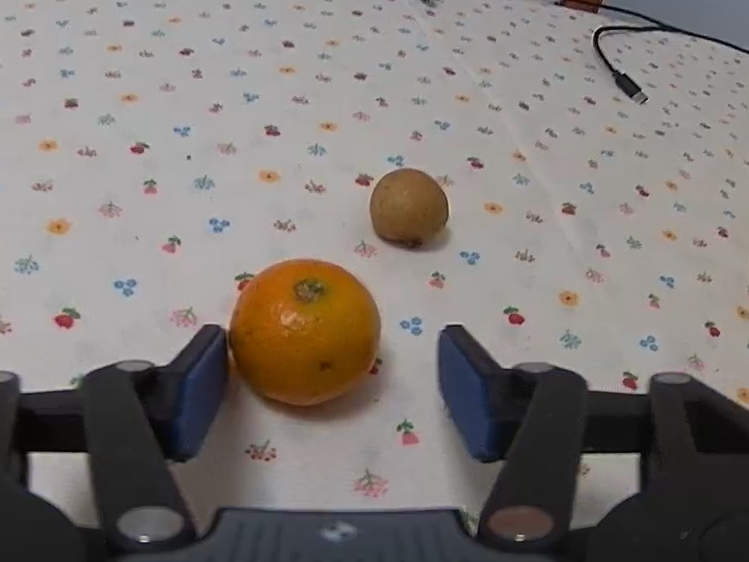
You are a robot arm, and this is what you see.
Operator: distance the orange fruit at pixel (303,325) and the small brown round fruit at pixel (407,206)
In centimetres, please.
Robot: Around 7.8cm
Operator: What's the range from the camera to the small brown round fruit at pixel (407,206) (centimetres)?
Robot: Around 21.4cm
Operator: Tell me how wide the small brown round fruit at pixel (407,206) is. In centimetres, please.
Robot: Around 2.7cm
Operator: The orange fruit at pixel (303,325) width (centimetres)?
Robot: Around 3.8cm
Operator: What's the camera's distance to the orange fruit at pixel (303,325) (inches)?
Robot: Around 5.8in
